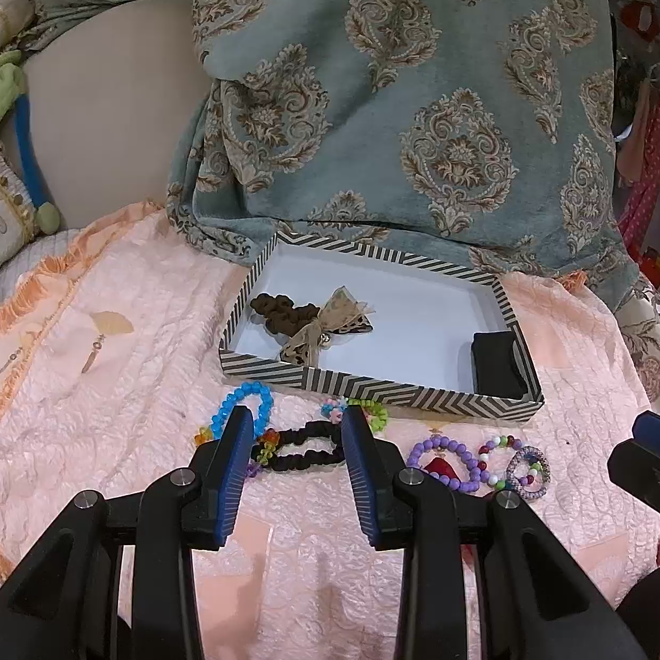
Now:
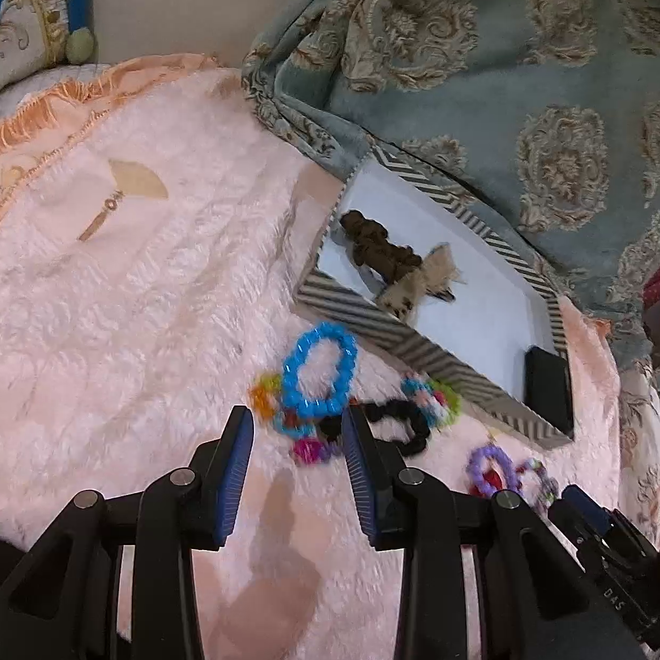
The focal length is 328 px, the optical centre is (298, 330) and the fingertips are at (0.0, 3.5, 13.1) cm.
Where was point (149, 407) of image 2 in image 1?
[128, 458]
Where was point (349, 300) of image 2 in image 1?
[254, 363]
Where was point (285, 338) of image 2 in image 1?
[218, 402]
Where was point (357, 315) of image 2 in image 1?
[267, 371]
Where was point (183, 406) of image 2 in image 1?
[146, 454]
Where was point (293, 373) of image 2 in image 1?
[220, 423]
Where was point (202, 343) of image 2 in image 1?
[155, 415]
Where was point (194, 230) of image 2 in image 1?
[152, 348]
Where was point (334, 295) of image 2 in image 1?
[243, 363]
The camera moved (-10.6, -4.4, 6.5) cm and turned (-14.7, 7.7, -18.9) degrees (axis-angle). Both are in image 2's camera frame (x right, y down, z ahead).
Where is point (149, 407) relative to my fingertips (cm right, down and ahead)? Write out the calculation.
In image 1: (128, 458)
Lens distortion: too large to triangulate
Estimated depth ≈ 14.5 cm
Right of the camera ≈ -7.3 cm
Down from the camera ≈ 3.8 cm
Offset = (right, down, depth) − fingertips = (-7.3, 3.8, 14.5) − (0.0, 3.5, 13.1) = (-7.3, 0.3, 1.4) cm
Would the fingertips close on that exact spot? no
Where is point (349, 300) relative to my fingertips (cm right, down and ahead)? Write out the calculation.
In image 1: (254, 363)
Lens distortion: small
With the camera's turn undone = (254, 363) rotated by (14.7, -7.7, 18.9) degrees = (213, 255)
Parallax in x = 213 − 349 = -136 px
Pixels from centre = 213 − 298 = -85 px
Depth = (focal length × move right − pixels from centre × move ahead) ÷ parallax = (328 × (-10.6) − (-85) × 6.5) ÷ (-136) = (-3476.8 − (-552.5)) ÷ (-136) = -2924.3 ÷ (-136) = 21.5 cm
Right of the camera = (x − centre x) × depth ÷ focal length = (349 − 298) × 21.5 ÷ 328 = 3.3 cm
Down from the camera = (y − centre y) × depth ÷ focal length = (300 − 330) × 21.5 ÷ 328 = -2.0 cm
Offset = (right, down, depth) − fingertips = (3.3, -2.0, 21.5) − (0.0, 3.5, 13.1) = (3.3, -5.5, 8.4) cm
Would the fingertips close on that exact spot? no
